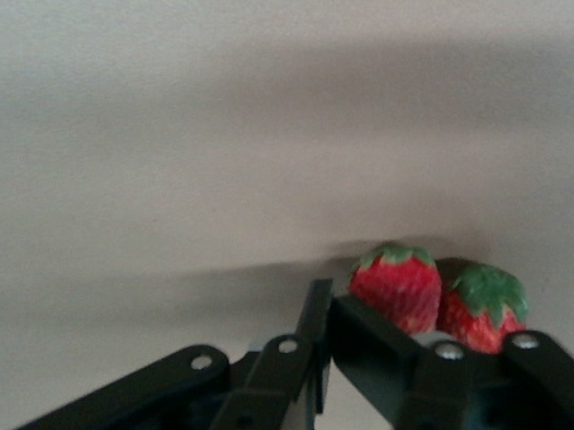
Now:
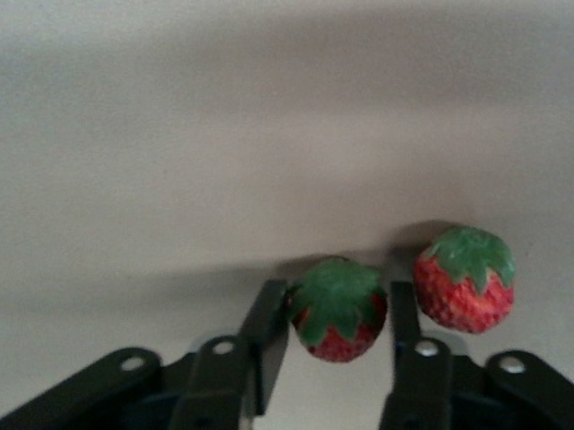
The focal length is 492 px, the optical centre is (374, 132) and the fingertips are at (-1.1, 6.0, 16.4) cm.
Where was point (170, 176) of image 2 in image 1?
[204, 191]
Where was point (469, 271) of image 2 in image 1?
[487, 306]
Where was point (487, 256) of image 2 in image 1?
[504, 293]
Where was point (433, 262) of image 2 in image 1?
[454, 295]
